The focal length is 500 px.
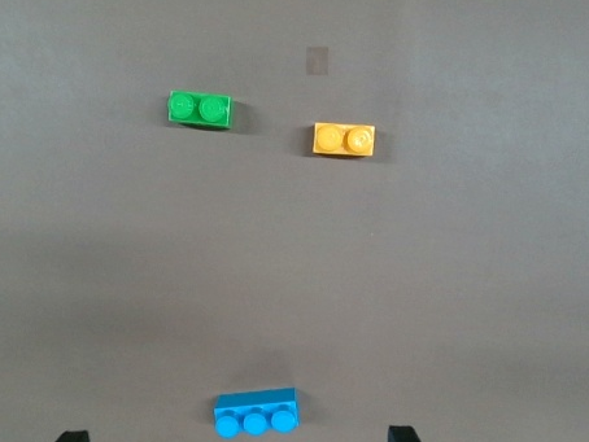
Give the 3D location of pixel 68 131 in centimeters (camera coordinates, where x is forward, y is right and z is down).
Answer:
(56.1, -25.6, -10.1)

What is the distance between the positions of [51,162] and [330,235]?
329 mm

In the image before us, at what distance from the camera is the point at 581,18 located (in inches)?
21.91

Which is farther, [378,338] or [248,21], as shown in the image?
[378,338]

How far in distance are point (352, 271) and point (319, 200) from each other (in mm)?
91

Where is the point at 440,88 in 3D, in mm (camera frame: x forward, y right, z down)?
(562, 158, -144)

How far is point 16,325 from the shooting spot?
0.58 metres

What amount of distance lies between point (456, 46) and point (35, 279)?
1.788 feet

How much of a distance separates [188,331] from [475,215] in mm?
357

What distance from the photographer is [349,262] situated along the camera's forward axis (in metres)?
0.58

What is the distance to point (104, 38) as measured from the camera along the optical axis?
0.55 meters

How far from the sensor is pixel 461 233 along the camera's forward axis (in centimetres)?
58.0

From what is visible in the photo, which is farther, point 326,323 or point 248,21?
point 326,323

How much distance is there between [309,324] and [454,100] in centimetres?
30.0

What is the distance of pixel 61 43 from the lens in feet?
1.81

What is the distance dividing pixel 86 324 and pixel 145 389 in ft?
0.35

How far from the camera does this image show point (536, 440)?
60.7 cm

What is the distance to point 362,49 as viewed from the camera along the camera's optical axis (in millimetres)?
557

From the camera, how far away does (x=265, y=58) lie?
557mm

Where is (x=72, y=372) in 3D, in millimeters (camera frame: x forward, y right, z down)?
(591, -272, 185)
